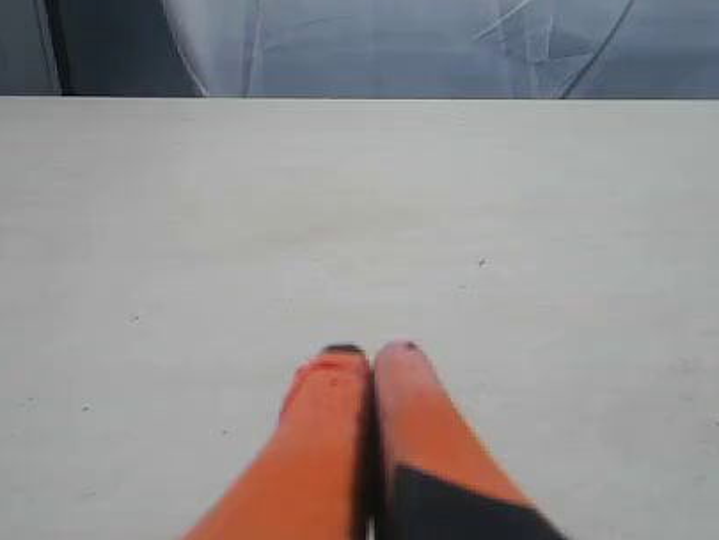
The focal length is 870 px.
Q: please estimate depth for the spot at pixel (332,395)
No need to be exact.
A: ~10 centimeters
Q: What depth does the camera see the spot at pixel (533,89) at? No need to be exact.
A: ~75 centimeters
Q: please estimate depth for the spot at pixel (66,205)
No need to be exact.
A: ~53 centimeters
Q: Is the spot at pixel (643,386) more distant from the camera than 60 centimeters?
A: No
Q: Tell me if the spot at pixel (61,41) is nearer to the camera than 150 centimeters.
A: Yes
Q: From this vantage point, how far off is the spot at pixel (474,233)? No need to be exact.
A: ~51 centimeters
